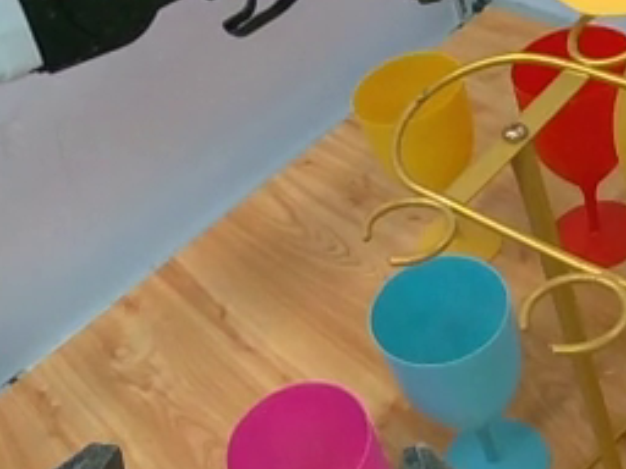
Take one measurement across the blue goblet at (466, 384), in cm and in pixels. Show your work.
Real span: about 6.6 cm
Opposite edges: (421, 409), (522, 355)
Apparent span = sqrt((522 - 421)^2 + (409 - 355)^2) = 115 px
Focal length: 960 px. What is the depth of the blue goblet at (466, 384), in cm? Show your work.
Depth = focal length * real span / apparent span = 960 * 6.6 / 115 = 55.1 cm
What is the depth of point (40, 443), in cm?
83.6
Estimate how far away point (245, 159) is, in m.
1.015
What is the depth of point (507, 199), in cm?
81.9
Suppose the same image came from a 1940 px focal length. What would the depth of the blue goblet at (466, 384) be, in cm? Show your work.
Depth = focal length * real span / apparent span = 1940 * 6.6 / 115 = 111.3 cm
